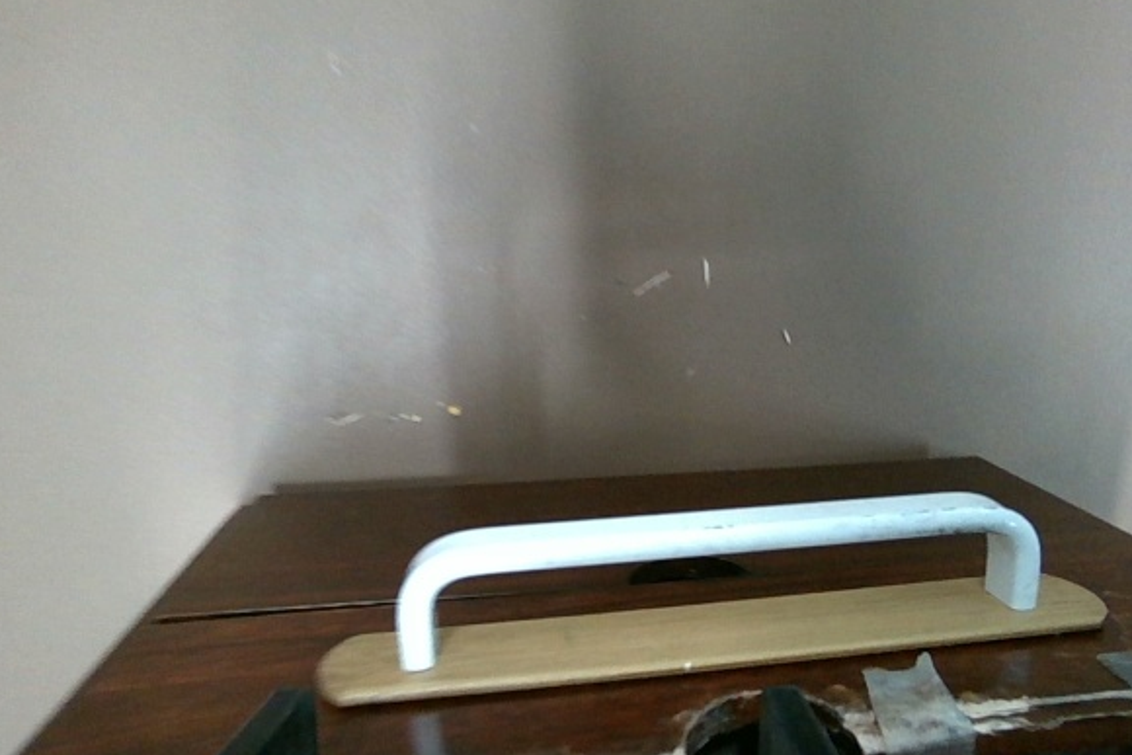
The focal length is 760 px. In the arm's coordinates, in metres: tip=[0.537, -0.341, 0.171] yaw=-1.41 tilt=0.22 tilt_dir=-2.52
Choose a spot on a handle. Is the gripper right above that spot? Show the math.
Handle: at (561, 545)
Spot straight below the gripper: (534, 655)
Error right in the picture ~ 0.007 m
Error up in the picture ~ 0.026 m
Picture right, in the arm's axes = (cos(yaw), sin(yaw)) = (cos(-1.41), sin(-1.41)) = (0.160, -0.987)
Picture up, in the arm's axes = (-sin(yaw), cos(yaw)) = (0.987, 0.160)
Move = error right * picture right + error up * picture up = 0.007 * (0.160, -0.987) + 0.026 * (0.987, 0.160) = (0.027, -0.003) m
Target = tip + move = (0.537, -0.341) + (0.027, -0.003) = (0.564, -0.344) m
Length of the move = sqrt(0.027**2 + (-0.003)**2) = 0.027 m
Lined up (within 0.02 m)? 0.027 >= 0.02, so no
